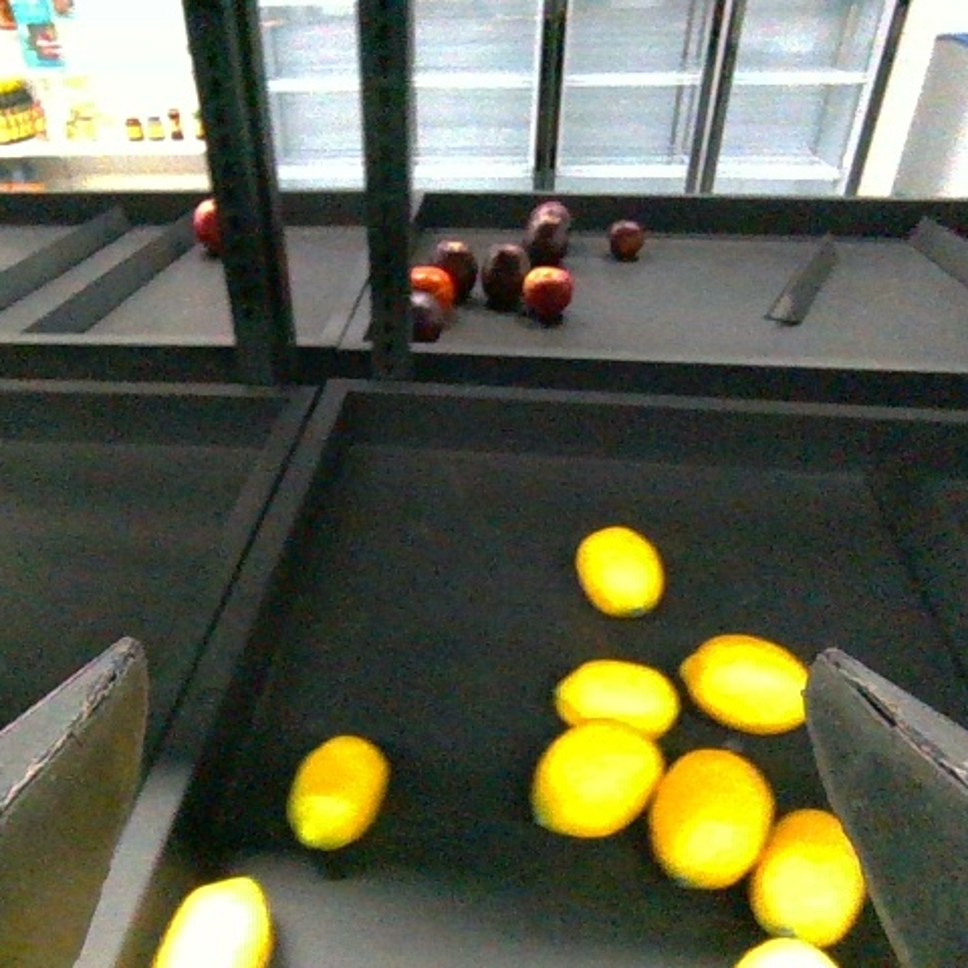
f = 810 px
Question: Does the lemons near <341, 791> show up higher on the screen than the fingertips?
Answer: No.

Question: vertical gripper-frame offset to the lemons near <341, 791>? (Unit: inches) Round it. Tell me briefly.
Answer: Around 14 inches down, I think.

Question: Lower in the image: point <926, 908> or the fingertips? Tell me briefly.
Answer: In the image, point <926, 908> appears lower than the fingertips.

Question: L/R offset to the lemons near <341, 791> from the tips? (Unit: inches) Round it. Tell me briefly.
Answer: About 2 inches left.

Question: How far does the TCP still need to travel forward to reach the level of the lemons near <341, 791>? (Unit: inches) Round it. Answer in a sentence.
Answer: The lemons near <341, 791> are 11 inches ahead.

